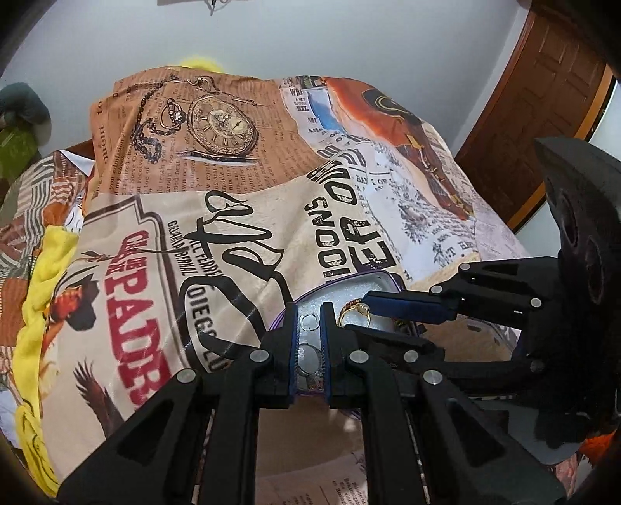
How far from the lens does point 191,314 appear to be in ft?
0.45

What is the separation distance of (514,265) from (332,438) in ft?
0.52

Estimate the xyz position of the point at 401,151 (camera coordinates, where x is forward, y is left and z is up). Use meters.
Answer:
(0.437, -0.187, 0.204)

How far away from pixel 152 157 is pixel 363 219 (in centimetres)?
27.8

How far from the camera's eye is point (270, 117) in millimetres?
406

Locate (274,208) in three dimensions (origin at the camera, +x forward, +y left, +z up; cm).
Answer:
(26.1, 4.0, 4.6)

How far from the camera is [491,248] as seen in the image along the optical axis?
23.6cm

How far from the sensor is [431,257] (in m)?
0.21

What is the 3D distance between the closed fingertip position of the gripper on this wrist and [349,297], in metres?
0.03

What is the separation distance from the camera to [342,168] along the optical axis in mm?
263

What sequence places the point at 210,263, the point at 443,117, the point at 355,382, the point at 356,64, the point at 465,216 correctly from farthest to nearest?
1. the point at 443,117
2. the point at 356,64
3. the point at 465,216
4. the point at 210,263
5. the point at 355,382

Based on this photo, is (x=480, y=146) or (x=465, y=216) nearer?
(x=465, y=216)

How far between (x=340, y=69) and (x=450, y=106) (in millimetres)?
989

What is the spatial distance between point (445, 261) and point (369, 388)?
17.8 cm

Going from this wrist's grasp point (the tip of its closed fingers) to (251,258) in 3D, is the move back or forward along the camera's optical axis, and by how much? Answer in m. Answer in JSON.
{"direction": "forward", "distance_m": 0.054}

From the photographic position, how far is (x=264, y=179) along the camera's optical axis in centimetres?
33.1

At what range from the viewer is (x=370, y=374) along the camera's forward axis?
6.8cm

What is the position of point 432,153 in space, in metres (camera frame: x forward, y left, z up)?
(0.454, -0.272, 0.217)

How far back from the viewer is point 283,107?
45.7 centimetres

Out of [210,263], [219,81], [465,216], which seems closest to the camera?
[210,263]

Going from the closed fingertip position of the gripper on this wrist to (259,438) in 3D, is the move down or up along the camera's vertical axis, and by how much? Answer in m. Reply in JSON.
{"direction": "down", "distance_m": 0.083}

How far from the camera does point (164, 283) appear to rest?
141 millimetres

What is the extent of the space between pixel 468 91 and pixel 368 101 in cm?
157.2

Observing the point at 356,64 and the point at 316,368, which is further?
the point at 356,64

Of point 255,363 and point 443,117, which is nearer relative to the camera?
point 255,363

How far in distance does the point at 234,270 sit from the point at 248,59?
1.15 meters

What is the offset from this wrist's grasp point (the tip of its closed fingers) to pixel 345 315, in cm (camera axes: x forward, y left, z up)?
(1.5, -2.2, -0.6)
